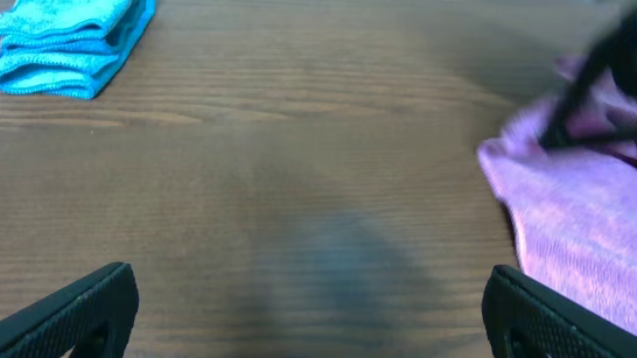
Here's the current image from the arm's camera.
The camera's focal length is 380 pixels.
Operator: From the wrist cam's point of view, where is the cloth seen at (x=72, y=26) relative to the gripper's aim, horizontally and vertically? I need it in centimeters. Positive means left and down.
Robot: +19.3, -2.8
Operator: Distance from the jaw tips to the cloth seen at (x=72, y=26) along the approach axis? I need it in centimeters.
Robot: 24.9
